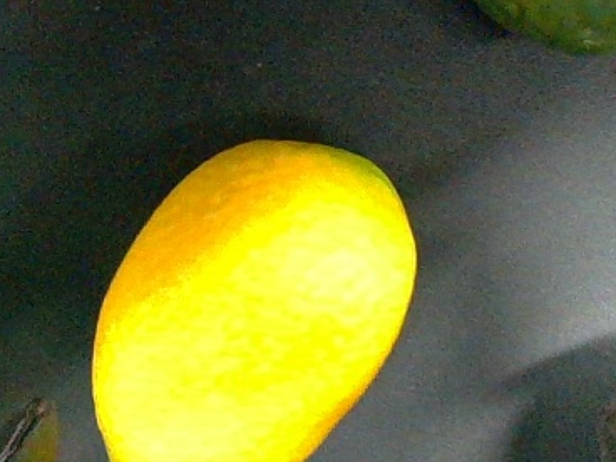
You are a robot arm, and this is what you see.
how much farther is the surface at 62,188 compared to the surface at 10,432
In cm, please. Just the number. 9.3
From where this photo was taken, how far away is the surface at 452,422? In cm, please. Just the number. 16.6
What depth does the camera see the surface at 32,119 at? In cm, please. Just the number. 17.8
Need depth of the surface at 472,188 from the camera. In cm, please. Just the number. 16.5
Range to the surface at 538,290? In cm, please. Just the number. 16.2
